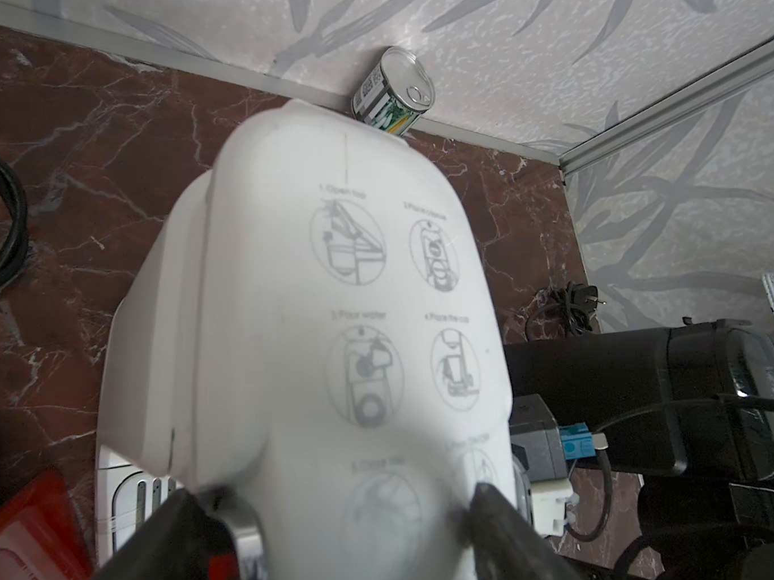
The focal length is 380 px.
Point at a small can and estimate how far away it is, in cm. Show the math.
Pixel: (394, 97)
Edges: (369, 75), (423, 113)
Span in the image = √((423 - 369)² + (113 - 75)²) = 66 px
Physical span ≈ 7.1 cm
Depth = focal length × physical span / span in the image = 380 × 7.1 / 66 = 40.9 cm
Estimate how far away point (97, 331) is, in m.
0.27
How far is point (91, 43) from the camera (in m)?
0.32
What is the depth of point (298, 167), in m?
0.10
